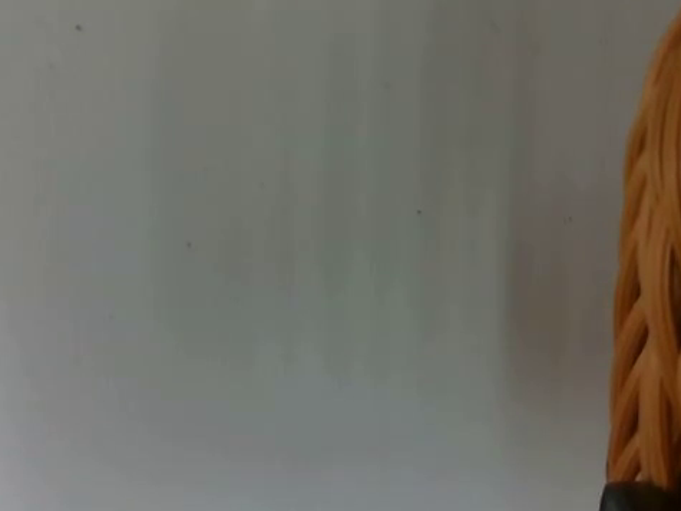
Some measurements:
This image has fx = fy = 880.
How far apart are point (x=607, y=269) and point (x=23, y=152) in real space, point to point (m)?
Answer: About 0.16 m
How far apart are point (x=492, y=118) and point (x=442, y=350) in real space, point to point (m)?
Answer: About 0.06 m
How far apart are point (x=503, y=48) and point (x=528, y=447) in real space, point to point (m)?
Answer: About 0.11 m
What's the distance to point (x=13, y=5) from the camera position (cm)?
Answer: About 19 cm
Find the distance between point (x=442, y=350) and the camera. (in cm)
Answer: About 24 cm
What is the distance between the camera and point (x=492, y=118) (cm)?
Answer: About 23 cm
